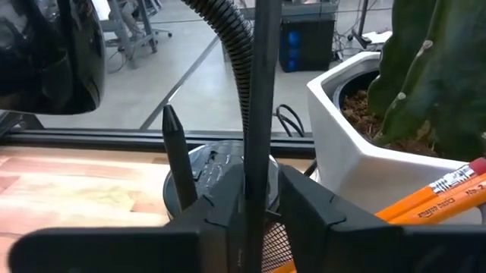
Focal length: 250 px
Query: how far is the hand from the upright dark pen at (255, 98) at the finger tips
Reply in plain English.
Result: Measured at the fingertips, my distance to the upright dark pen at (255, 98) is 36mm.
